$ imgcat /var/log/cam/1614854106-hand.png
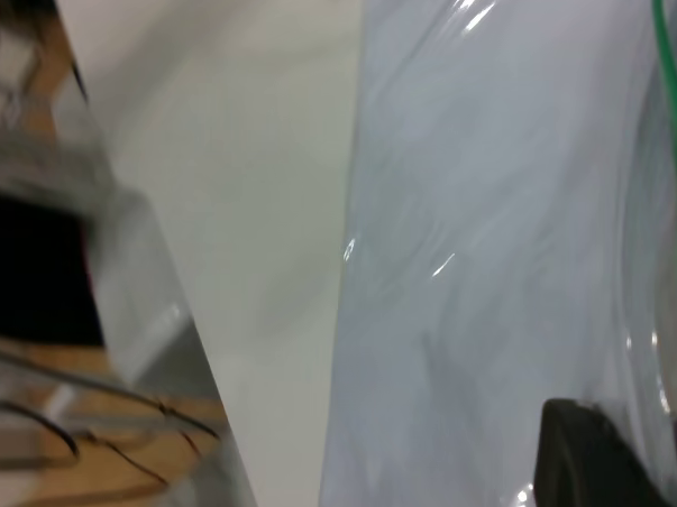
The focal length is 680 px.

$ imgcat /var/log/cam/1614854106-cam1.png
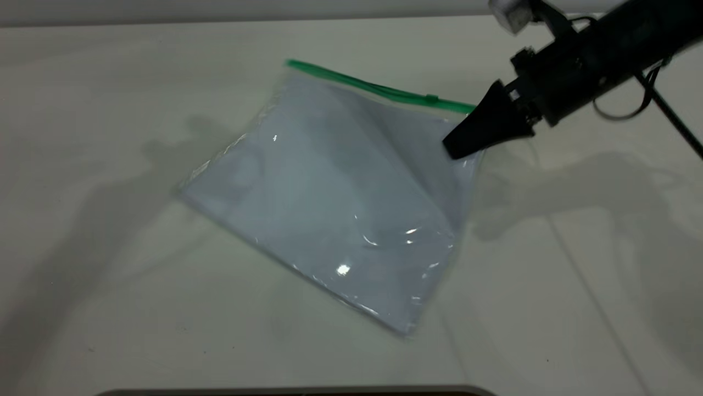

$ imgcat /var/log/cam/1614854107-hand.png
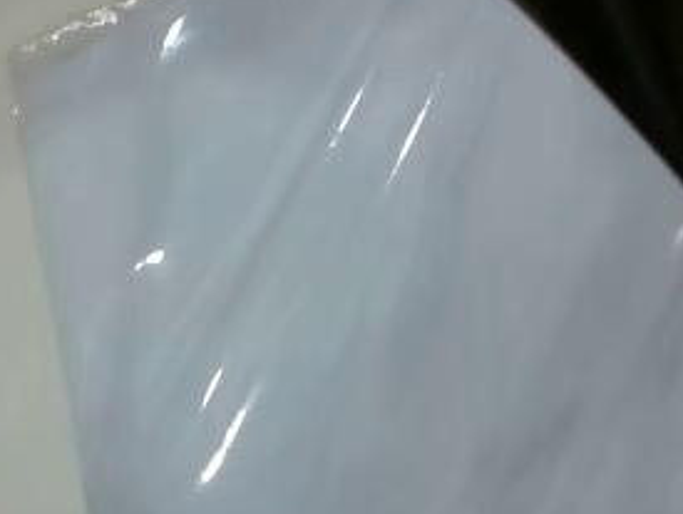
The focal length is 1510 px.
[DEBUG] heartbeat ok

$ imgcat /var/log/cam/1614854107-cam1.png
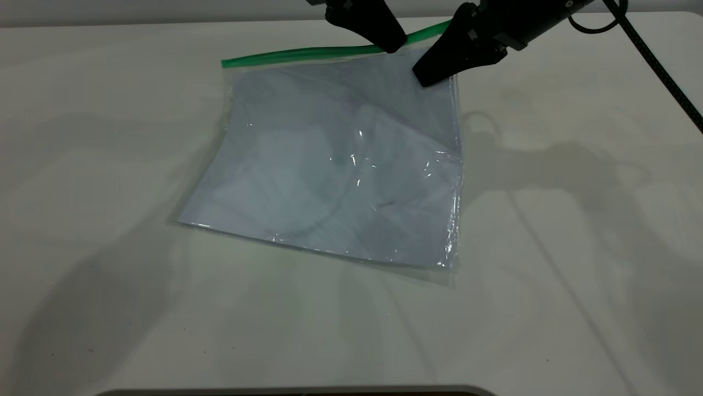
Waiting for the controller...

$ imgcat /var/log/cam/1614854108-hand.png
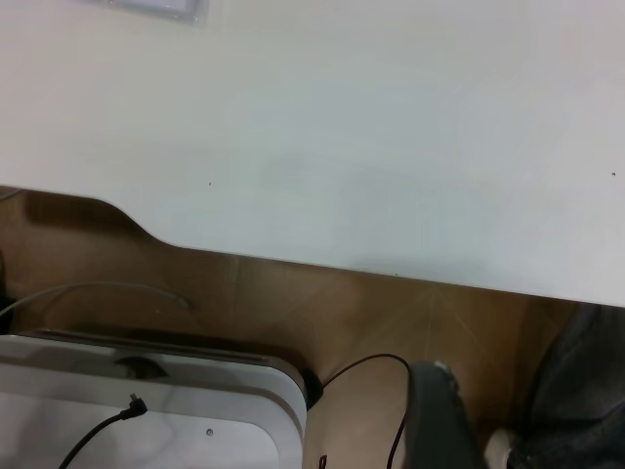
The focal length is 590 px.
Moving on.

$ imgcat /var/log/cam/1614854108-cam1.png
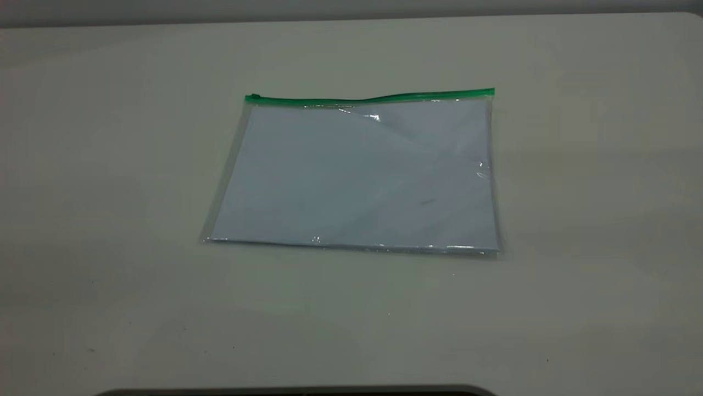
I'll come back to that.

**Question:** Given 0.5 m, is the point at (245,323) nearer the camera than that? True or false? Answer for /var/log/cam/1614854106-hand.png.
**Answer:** true

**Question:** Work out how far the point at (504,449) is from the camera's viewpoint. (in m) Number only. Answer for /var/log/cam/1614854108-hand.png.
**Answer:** 1.184

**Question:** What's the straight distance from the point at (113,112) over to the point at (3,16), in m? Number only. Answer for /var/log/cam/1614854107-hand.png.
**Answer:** 0.053

